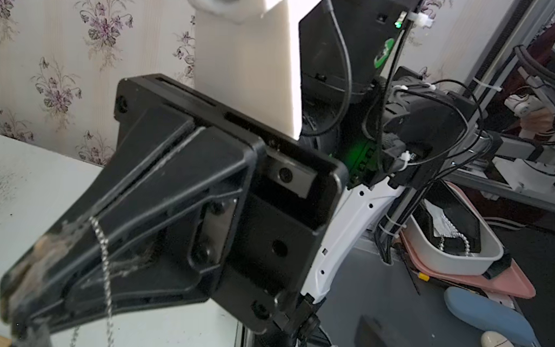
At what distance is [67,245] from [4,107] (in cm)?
93.8

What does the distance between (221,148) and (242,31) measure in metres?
0.041

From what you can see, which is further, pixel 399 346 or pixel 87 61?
pixel 87 61

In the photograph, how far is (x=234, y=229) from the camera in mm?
140

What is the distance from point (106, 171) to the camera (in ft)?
0.357

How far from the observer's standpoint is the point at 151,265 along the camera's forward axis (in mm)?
136

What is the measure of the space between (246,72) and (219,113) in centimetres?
1.9

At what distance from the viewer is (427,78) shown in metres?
0.734

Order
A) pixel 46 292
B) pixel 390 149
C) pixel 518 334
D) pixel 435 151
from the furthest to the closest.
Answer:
pixel 518 334
pixel 435 151
pixel 390 149
pixel 46 292

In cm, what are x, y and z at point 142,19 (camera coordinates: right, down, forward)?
(-27.0, -29.0, 66.9)

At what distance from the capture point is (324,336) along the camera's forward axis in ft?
2.239

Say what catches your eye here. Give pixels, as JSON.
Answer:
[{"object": "necklace", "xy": [103, 255]}]

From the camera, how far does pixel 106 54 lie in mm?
707

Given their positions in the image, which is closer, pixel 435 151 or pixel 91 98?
pixel 435 151

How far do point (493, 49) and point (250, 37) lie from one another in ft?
2.259

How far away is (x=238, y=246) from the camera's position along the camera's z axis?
5.99 inches

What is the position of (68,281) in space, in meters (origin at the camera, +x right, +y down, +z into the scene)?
(-0.056, 0.027, 0.091)

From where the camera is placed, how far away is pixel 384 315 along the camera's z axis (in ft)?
2.549
